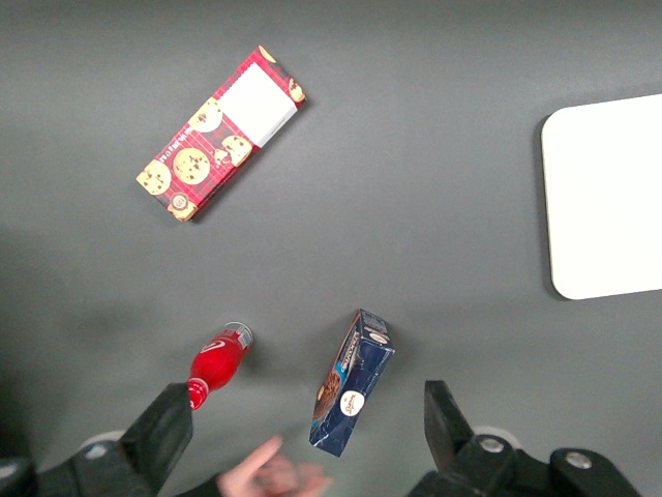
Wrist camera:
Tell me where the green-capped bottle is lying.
The only bottle in view has a red cap, not a green one, and it lies at the lower left by the left gripper finger.
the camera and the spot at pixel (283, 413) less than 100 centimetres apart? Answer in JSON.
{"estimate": true}
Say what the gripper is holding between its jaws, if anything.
Nothing, the jaws are open
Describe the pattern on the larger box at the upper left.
It has a red plaid pattern with pictures of chocolate chip cookies and a blank white panel.
